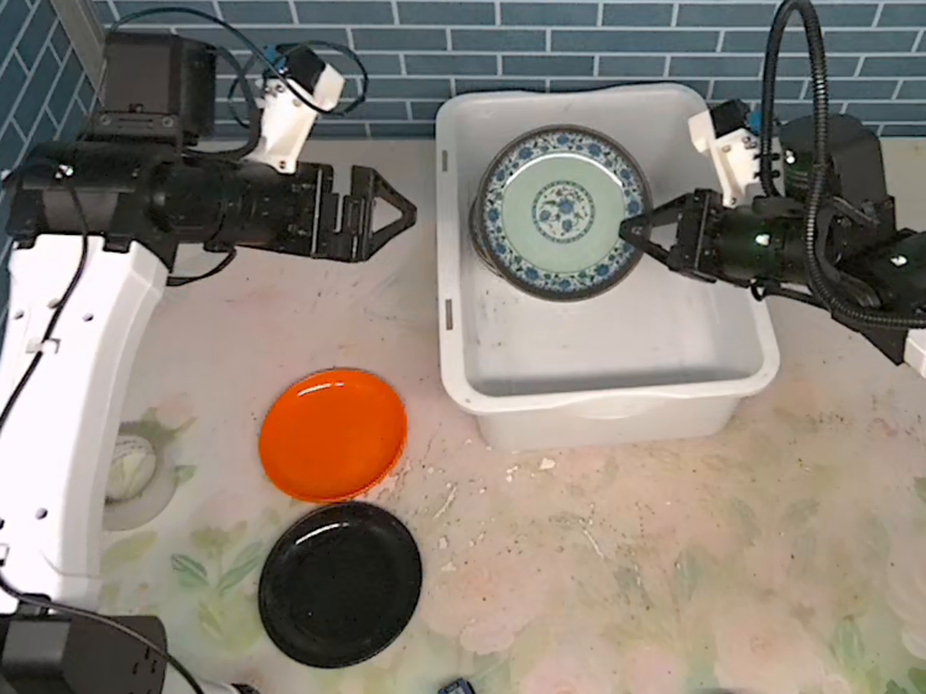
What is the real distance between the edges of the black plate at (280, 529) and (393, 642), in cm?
15.4
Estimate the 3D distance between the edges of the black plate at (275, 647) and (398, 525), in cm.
14.8
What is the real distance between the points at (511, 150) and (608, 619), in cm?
44.4
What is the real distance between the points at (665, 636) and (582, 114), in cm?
57.7
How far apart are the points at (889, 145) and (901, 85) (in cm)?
8.8
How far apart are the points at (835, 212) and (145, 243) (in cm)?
42.6
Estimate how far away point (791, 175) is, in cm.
63.6
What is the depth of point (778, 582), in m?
0.871
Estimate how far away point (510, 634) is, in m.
0.835
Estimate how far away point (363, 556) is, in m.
0.869
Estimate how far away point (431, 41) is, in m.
1.141
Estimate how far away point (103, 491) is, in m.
0.456
